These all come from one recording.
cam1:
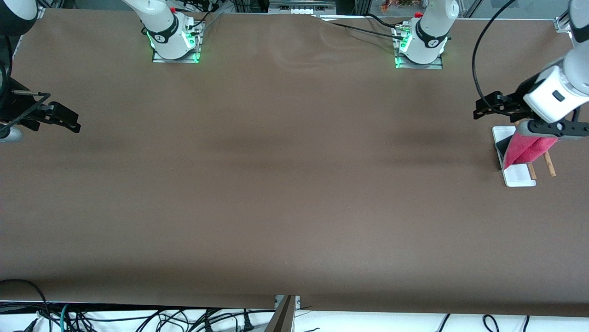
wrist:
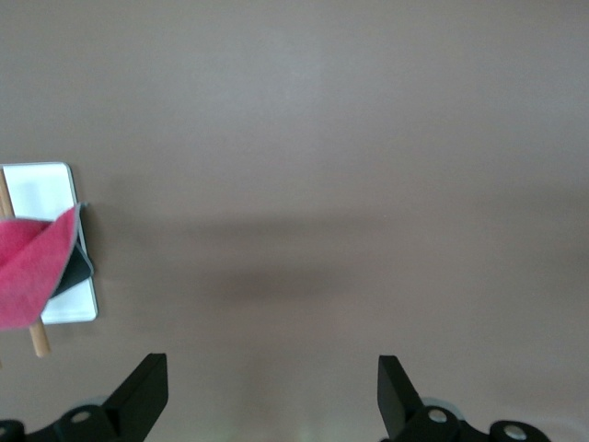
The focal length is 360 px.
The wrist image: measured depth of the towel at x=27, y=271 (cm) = 42.8
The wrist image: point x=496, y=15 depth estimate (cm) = 49.0
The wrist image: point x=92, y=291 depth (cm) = 53.7
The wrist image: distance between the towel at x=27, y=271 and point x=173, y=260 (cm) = 17.8
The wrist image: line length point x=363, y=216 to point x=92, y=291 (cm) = 42.6
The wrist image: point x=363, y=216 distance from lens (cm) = 54.2
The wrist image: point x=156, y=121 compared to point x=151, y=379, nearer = point x=151, y=379
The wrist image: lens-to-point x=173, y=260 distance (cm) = 53.8
